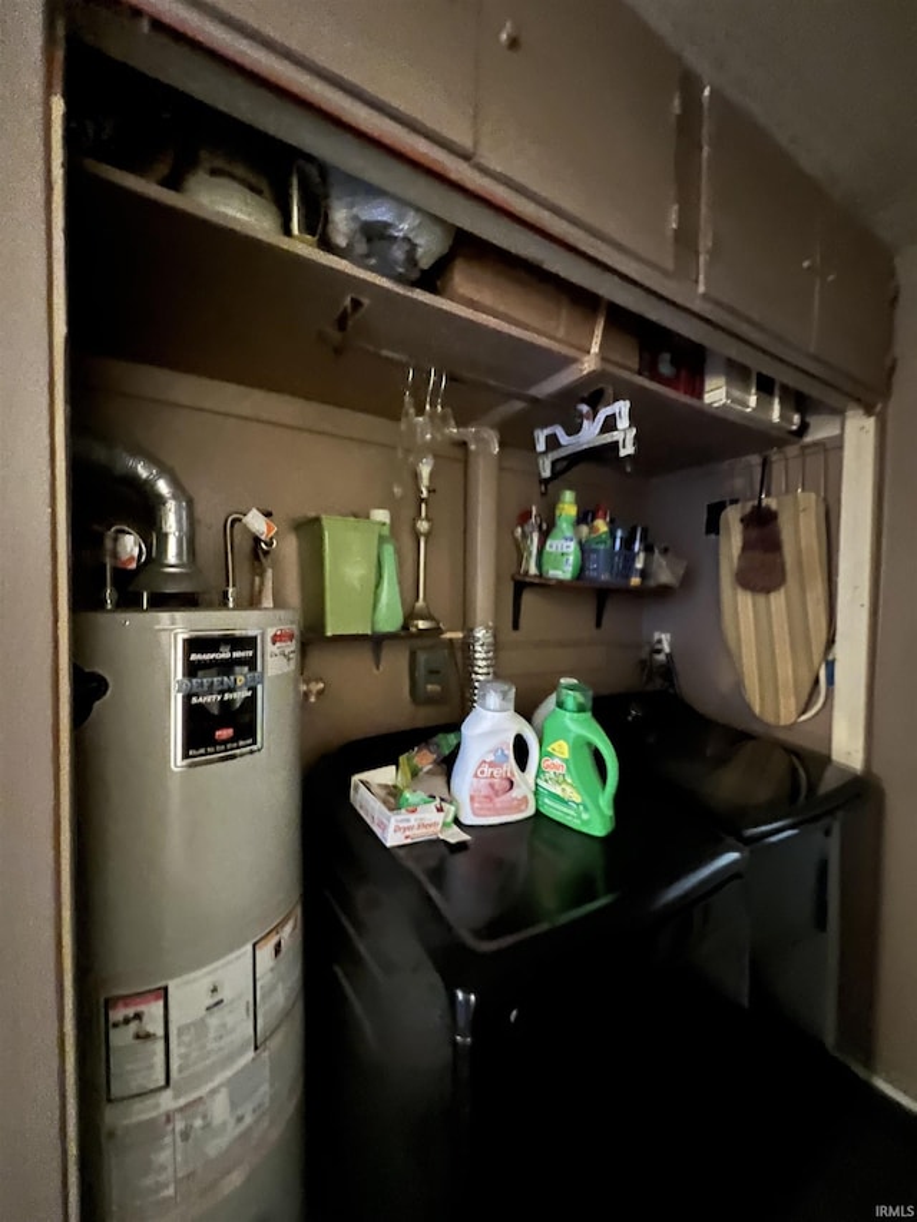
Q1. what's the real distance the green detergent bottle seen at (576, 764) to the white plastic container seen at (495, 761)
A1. 14.7 centimeters

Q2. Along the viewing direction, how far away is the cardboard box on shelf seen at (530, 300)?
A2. 107.0 centimeters

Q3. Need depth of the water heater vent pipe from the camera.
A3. 96.8 centimeters

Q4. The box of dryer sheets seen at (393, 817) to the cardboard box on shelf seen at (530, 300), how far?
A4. 92.8 centimeters

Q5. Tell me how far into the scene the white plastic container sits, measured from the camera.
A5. 108.1 centimeters

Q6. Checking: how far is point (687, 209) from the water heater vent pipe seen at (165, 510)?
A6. 103.2 centimeters

